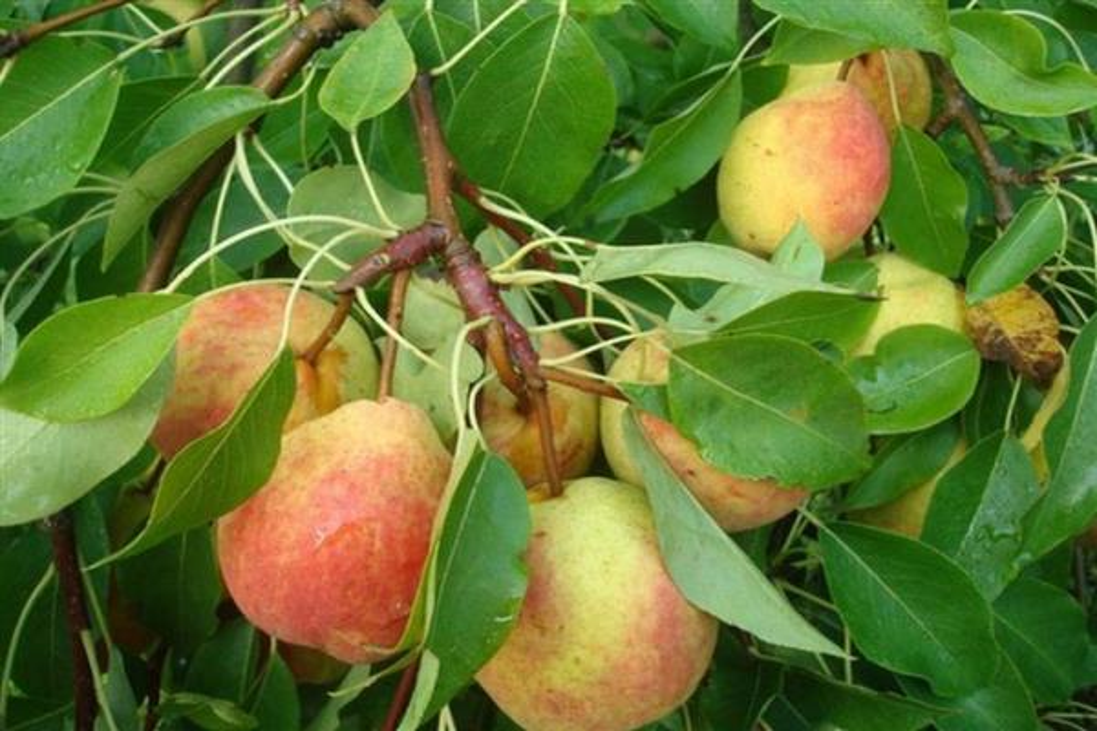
* **distance camera to the tree branch at (973, 137):** 89.4 cm
* **the green leaf at (474, 578) z-depth:** 63.6 cm
* **sensor-to-ripe pear at (339, 530) distance:** 65.1 cm
* **farther of the spot at pixel (863, 194) and the spot at pixel (114, 353):** the spot at pixel (863, 194)
* **distance camera to the brown branch at (476, 275):** 68.3 cm
* **the shaded leaf at (715, 560) range from camera:** 67.3 cm
* **farther from camera (the spot at pixel (556, 521) vs the spot at pixel (15, 97)):** the spot at pixel (15, 97)
